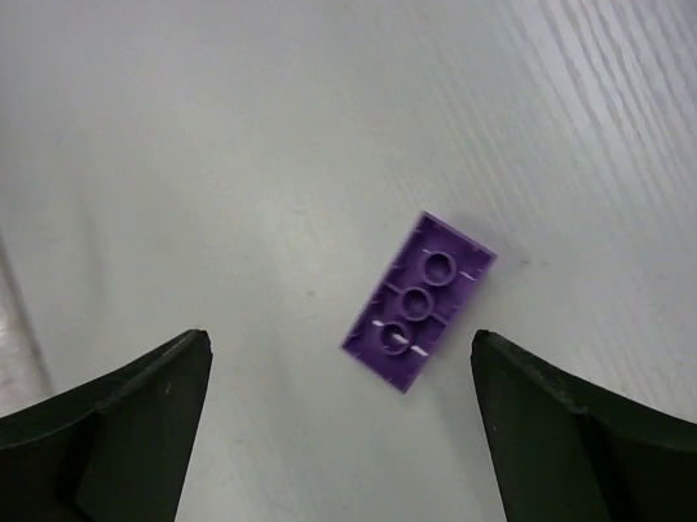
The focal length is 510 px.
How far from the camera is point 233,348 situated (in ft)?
0.791

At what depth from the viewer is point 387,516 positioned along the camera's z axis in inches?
8.64

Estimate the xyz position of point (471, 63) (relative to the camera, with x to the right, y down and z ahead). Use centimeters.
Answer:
(4.8, -7.7, 20.0)

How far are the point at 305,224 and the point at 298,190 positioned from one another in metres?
0.015

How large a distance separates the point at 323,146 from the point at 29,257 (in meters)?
0.187

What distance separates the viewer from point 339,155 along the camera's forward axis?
219 mm

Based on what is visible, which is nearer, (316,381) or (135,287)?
(316,381)

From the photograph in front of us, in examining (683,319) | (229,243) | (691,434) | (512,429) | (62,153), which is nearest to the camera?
(691,434)

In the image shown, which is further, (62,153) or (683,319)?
(62,153)

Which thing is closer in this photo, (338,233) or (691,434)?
(691,434)

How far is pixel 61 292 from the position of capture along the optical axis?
27.6cm

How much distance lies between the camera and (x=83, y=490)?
0.077m

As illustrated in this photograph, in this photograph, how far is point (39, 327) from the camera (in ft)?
0.927

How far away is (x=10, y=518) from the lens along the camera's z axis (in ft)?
0.199

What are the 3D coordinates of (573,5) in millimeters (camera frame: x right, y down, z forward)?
(82, -93, 187)

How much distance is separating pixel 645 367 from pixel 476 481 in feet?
0.258

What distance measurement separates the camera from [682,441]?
0.067 m

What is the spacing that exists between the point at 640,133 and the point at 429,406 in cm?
13.0

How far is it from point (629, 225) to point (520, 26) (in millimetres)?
84

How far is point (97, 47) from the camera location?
0.259 metres

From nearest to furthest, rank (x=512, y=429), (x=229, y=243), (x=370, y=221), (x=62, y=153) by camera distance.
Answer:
(x=512, y=429), (x=370, y=221), (x=229, y=243), (x=62, y=153)

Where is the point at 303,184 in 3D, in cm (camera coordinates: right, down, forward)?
(-2.0, -3.4, 22.5)

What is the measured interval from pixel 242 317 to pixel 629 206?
0.547ft
